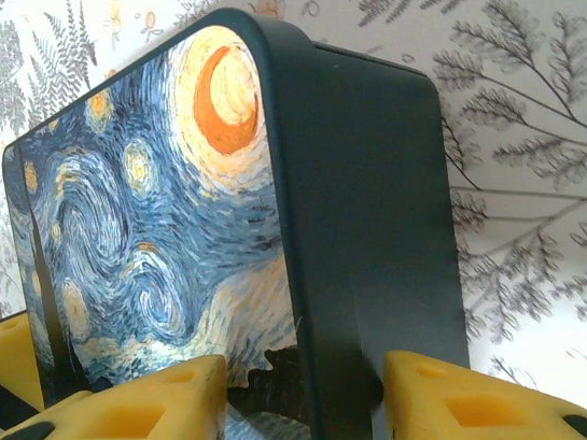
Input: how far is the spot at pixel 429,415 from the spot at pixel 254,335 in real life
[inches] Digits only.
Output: 1.4
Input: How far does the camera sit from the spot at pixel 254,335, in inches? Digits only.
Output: 3.4
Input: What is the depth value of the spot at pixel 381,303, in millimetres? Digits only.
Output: 92
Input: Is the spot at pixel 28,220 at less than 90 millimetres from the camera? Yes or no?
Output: No
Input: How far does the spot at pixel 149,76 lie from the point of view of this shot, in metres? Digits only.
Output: 0.095
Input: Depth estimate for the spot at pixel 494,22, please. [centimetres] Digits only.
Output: 11.3
